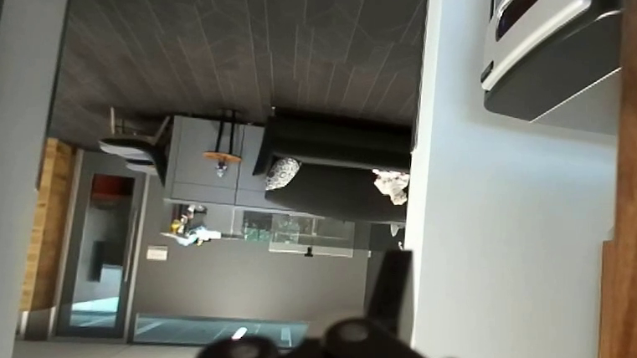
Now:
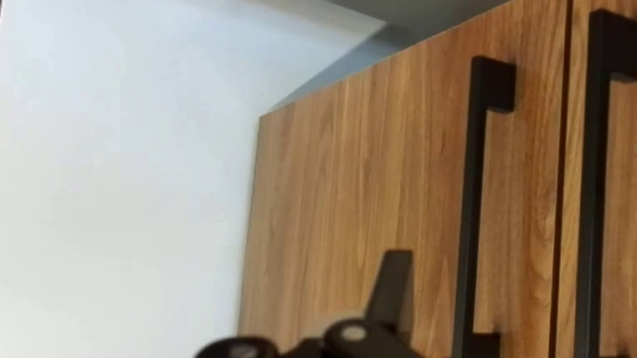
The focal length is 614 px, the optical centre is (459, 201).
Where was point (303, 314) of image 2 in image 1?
out of view
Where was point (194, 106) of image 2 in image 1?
[551, 236]
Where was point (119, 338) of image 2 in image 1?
out of view
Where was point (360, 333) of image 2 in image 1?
on the gripper
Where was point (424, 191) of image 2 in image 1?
out of view
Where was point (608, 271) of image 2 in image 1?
out of view
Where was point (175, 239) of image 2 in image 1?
[543, 347]
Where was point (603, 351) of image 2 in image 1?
out of view
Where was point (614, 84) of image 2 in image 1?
out of view
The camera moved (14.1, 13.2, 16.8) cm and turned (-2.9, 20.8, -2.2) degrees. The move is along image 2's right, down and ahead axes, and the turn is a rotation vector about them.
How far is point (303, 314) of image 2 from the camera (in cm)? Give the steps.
Same point in image 1: out of view, so can't triangulate
Depth ~ 67.2 cm
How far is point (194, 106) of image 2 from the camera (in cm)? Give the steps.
Same point in image 1: (551, 236)
Lens distortion: small
Corrected for the turn = (551, 236) rotated by (2.9, -20.8, 2.2) degrees = (325, 204)
Disparity in x = 325 - 194 = 131 px
Pixels from centre = 325 - 459 = -134 px
Depth = (focal length * move right - pixels from centre * move ahead) / disparity = (614 * 14.1 - (-134) * 16.8) / 131 = (8657.4 - (-2251.2)) / 131 = 10908.6 / 131 = 83.3 cm
